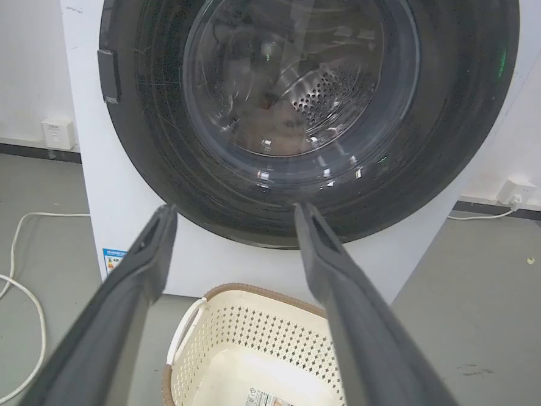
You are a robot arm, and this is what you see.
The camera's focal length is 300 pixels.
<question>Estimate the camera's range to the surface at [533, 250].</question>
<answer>108.2 cm</answer>
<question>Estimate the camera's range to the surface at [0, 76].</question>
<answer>85.9 cm</answer>
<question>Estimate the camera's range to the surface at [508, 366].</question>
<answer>68.2 cm</answer>
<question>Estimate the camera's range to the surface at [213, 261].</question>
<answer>57.1 cm</answer>
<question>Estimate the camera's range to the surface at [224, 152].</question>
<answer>47.1 cm</answer>
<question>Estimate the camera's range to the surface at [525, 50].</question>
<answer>38.9 cm</answer>
